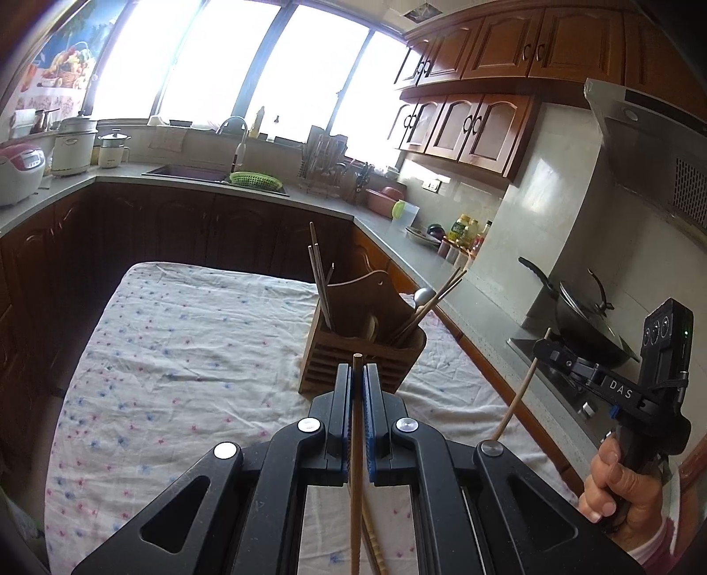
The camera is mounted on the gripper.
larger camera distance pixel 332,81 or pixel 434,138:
pixel 332,81
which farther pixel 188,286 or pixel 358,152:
pixel 358,152
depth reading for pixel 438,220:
1.58 m
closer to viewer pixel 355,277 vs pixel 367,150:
pixel 355,277
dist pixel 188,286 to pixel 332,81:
1.84 m
